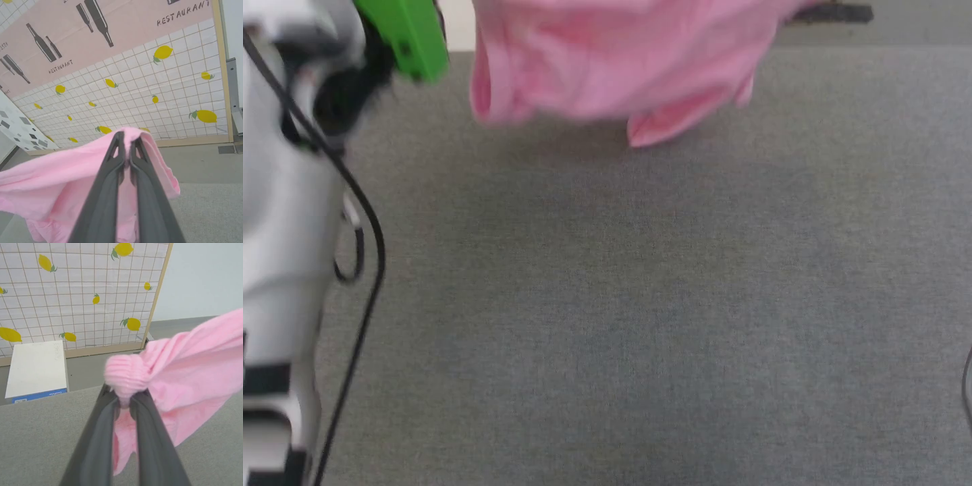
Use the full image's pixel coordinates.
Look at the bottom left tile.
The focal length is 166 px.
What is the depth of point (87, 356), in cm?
97.5
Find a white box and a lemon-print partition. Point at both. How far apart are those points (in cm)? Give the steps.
White box: at (36, 369), depth ≈ 69.7 cm
Lemon-print partition: at (38, 294), depth ≈ 63.6 cm
Difference across the image ≈ 29.9 cm
Depth difference = 69.7 - 63.6 = 6.1 cm
Straight-line distance = √(difference across the image² + depth difference²) = √(29.9² + 6.1²) = 30.5 cm
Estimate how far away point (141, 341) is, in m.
1.002
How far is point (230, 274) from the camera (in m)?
1.054
